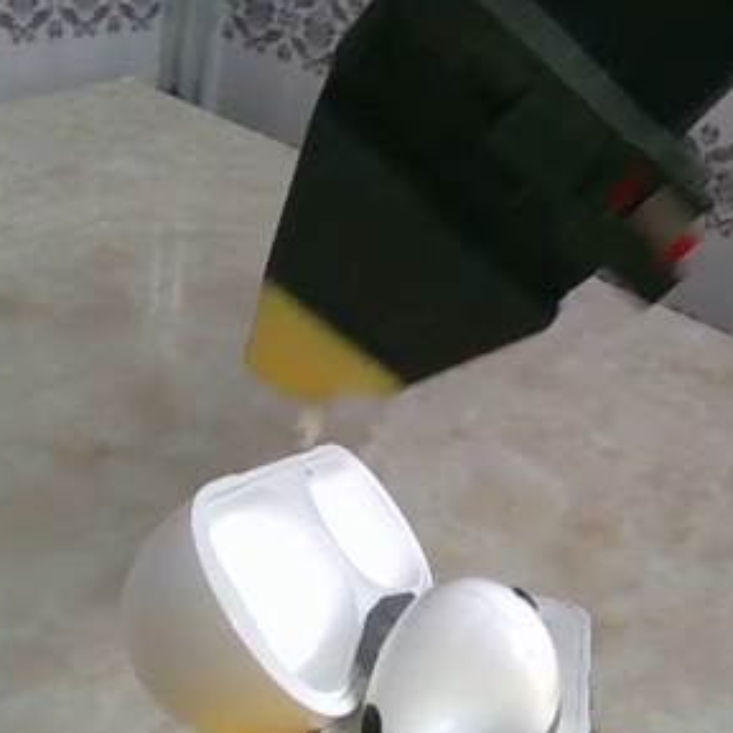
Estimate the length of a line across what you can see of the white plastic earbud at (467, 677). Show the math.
Real size ≈ 1.5 cm
Edge pixels: (372, 677), (558, 677)
Size in the image = 558 - 372 = 186 px
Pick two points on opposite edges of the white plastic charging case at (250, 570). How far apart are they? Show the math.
Real size ≈ 2.1 cm
Edge pixels: (192, 501), (359, 699)
Size in the image = √((359 - 192)² + (699 - 501)²) = 259 px
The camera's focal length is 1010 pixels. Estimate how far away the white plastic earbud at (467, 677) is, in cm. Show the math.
Depth = focal length × real size / size in the image = 1010 × 1.5 / 186 = 8.1 cm
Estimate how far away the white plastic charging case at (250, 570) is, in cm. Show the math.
Depth = focal length × real size / size in the image = 1010 × 2.1 / 259 = 8.2 cm
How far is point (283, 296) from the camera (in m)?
0.192
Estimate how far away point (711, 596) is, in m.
0.431
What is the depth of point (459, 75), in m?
0.160
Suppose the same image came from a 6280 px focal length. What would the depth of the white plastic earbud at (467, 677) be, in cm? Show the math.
Depth = focal length × real size / size in the image = 6280 × 1.5 / 186 = 50.6 cm
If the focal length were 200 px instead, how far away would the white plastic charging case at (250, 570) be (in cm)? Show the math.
Depth = focal length × real size / size in the image = 200 × 2.1 / 259 = 1.6 cm
